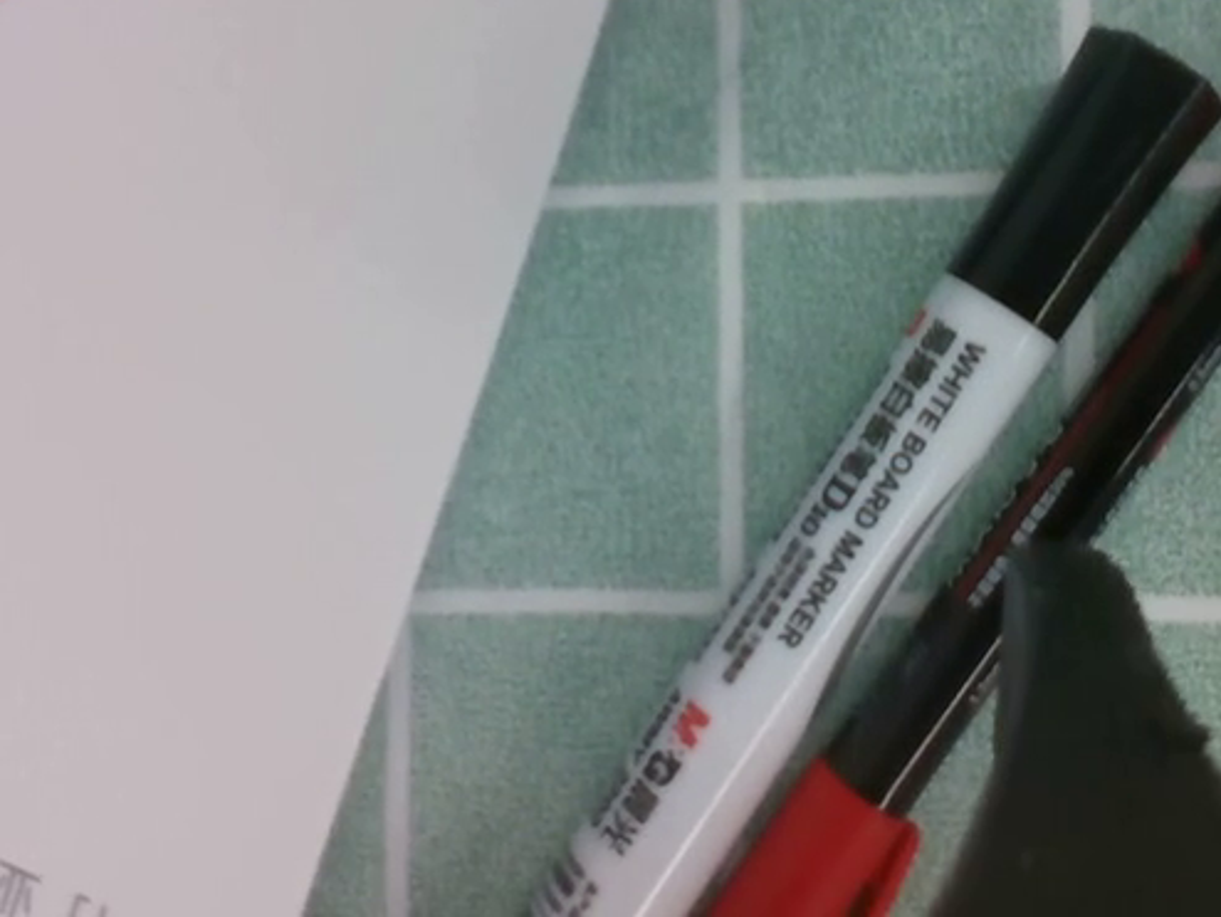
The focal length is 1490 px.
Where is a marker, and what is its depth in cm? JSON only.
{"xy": [1128, 114], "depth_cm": 15.6}
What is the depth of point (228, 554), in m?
0.150
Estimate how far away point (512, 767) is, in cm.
18.0
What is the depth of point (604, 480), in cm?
17.9
